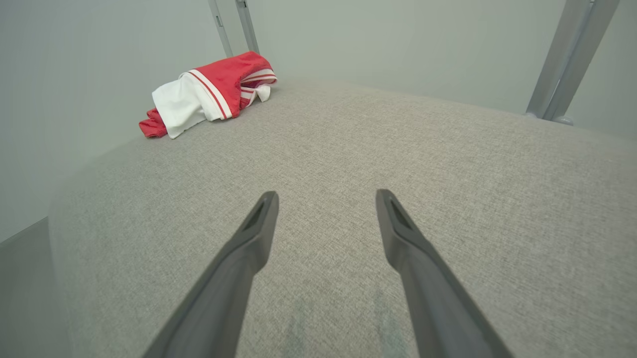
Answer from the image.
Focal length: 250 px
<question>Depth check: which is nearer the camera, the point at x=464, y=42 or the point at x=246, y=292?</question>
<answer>The point at x=246, y=292.</answer>
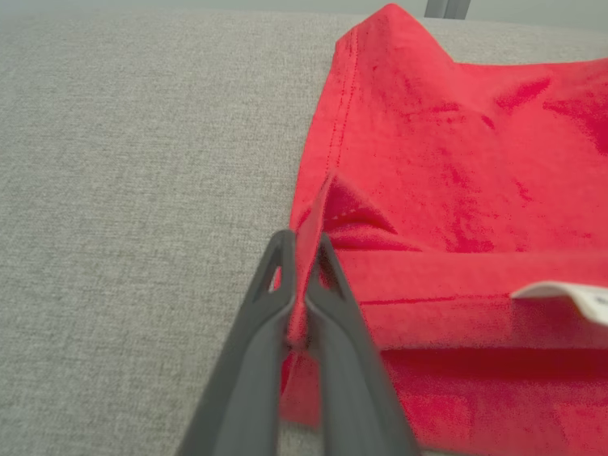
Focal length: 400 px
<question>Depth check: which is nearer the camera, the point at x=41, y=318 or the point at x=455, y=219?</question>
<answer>The point at x=41, y=318.</answer>
